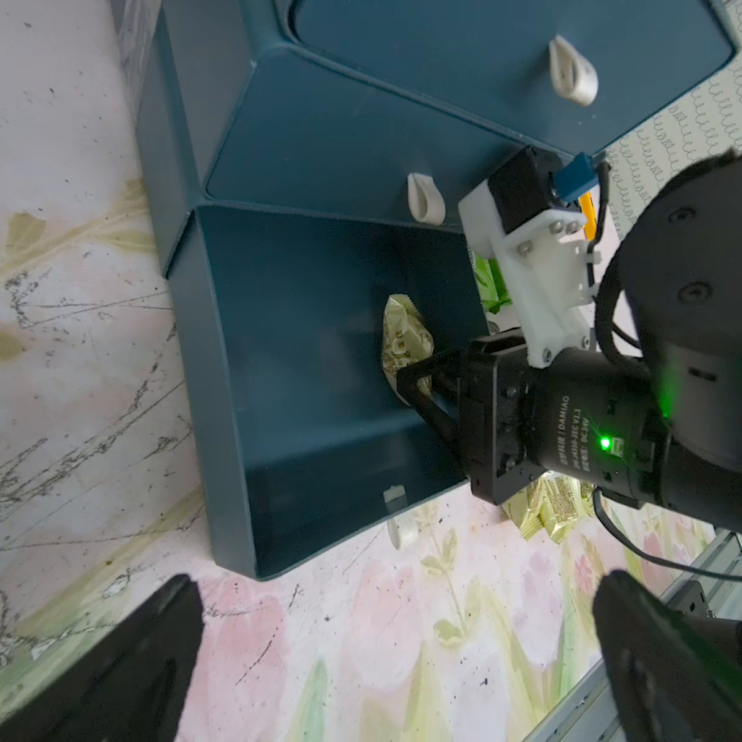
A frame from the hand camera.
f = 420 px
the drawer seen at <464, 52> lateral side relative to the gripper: Right.
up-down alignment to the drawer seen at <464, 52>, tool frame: 0.110 m up.
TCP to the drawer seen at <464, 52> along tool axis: 0.098 m.
